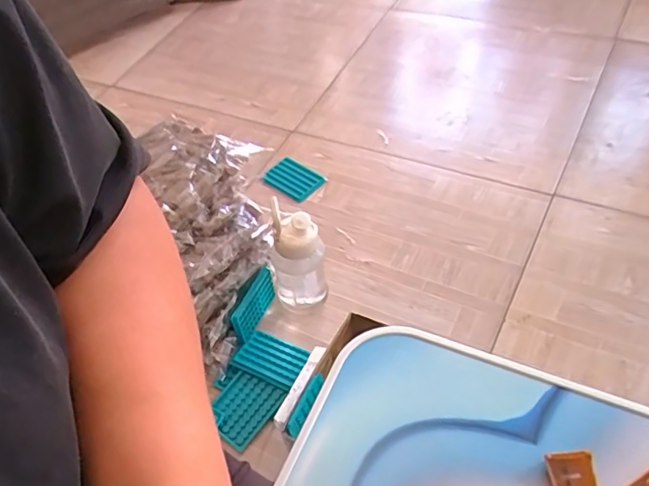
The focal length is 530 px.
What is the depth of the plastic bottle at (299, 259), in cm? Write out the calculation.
Opposite edges: (276, 198), (284, 304)
Real size: about 18.5 cm
Size in pixels = sqrt((284 - 276)^2 + (304 - 198)^2) = 106 px
Depth = focal length * real size / size in pixels = 530 * 18.5 / 106 = 92.5 cm
